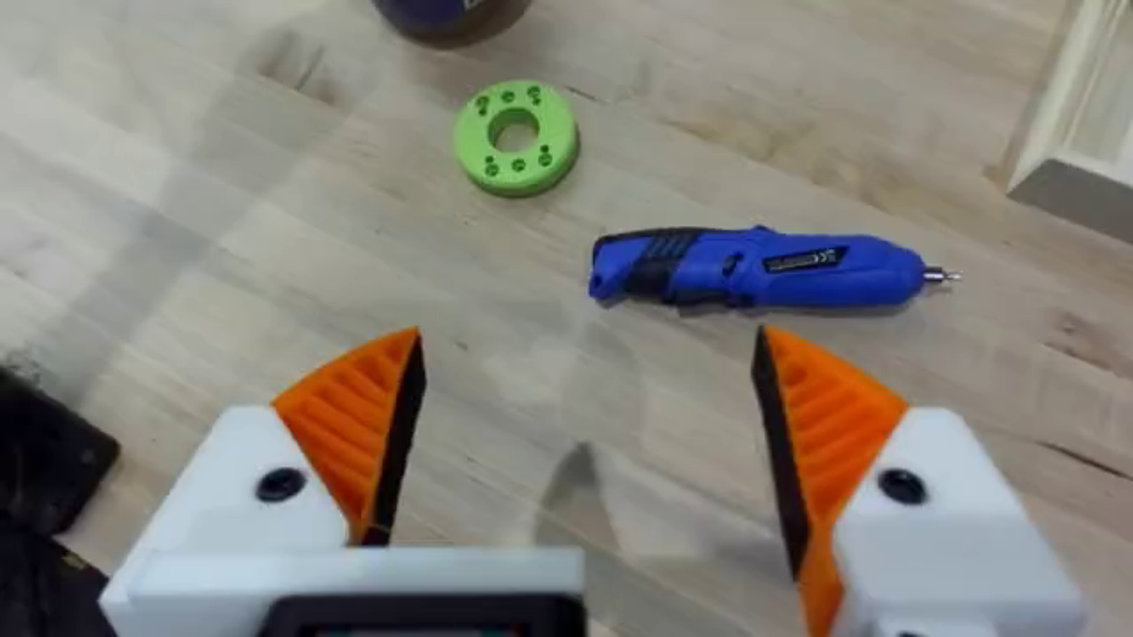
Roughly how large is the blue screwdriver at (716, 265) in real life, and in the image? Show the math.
Physical span ≈ 22.3 cm
Edge pixels: (594, 264), (944, 269)
Span in pixels = √((944 − 594)² + (269 − 264)²) = 350 px
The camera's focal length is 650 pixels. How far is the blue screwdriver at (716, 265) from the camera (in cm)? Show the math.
Depth = focal length × physical span ÷ span in pixels = 650 × 22.3 ÷ 350 = 41.4 cm
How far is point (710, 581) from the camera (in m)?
0.383
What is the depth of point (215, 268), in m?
0.482
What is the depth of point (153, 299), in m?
0.480
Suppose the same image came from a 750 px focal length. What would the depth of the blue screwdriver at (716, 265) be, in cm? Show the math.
Depth = focal length × physical span ÷ span in pixels = 750 × 22.3 ÷ 350 = 47.8 cm
